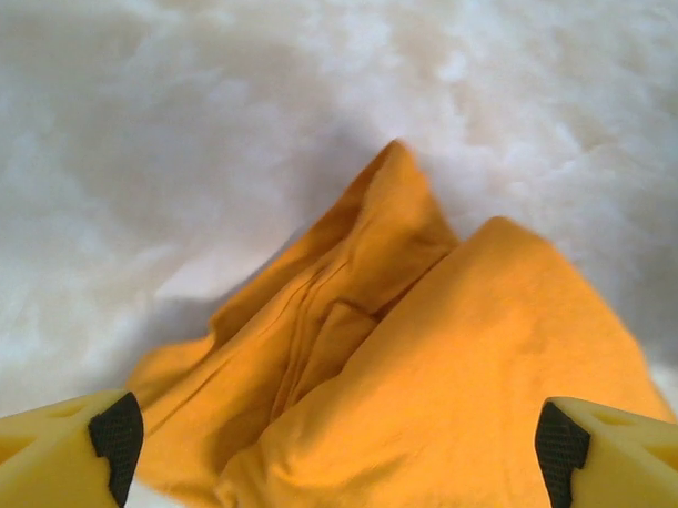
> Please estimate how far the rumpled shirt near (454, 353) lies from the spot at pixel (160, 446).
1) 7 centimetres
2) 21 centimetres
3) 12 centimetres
3
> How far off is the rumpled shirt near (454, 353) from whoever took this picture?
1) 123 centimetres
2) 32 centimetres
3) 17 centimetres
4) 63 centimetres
3
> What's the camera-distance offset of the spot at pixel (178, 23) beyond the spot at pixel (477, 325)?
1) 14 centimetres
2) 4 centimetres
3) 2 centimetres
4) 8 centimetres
2
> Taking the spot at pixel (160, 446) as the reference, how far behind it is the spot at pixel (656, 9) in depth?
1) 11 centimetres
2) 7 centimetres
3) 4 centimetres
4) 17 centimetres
4
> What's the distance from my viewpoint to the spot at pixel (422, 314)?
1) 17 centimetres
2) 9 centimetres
1
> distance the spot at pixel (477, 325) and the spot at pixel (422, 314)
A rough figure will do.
2 centimetres
